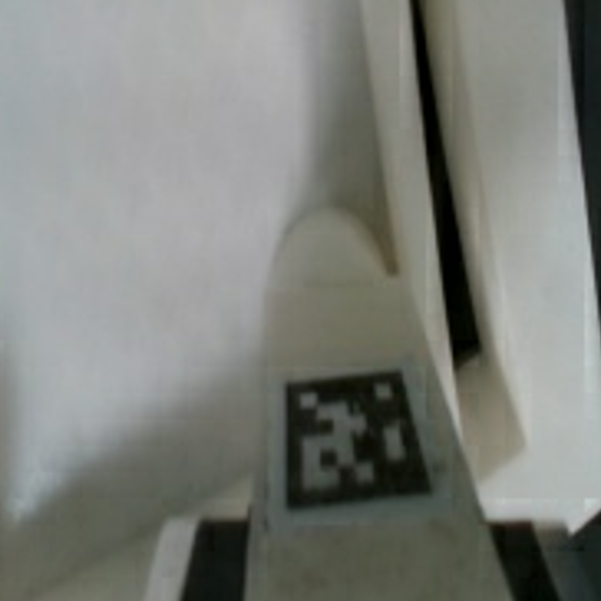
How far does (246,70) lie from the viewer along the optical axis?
12.6 centimetres

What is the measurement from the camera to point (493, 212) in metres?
0.109

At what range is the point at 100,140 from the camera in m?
0.128

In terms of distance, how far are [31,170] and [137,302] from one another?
3.0 cm

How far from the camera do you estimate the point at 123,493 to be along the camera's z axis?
0.145 metres

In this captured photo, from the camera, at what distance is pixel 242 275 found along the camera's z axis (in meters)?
0.137

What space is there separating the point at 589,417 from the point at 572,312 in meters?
0.017

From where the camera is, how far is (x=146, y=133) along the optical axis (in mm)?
128

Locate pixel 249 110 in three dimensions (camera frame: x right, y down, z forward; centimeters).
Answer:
(-1.2, -2.6, 12.8)

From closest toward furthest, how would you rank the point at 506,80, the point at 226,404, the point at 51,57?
the point at 506,80, the point at 51,57, the point at 226,404

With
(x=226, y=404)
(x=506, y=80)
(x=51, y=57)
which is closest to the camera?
(x=506, y=80)

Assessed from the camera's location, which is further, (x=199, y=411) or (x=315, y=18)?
(x=199, y=411)

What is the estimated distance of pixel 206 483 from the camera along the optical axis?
0.458 ft

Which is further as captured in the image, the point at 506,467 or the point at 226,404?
the point at 226,404

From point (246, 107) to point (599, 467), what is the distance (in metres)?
0.099

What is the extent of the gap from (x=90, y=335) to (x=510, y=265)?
0.104 metres

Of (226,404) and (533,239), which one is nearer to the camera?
(533,239)

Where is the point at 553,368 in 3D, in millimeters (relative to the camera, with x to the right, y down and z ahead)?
(58, 9, 118)

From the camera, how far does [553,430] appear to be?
0.399 feet

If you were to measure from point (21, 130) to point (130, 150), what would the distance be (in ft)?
0.081

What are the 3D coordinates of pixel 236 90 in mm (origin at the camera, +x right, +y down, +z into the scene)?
(-16, -29, 127)

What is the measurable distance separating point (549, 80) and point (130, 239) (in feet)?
0.326

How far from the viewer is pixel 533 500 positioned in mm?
125
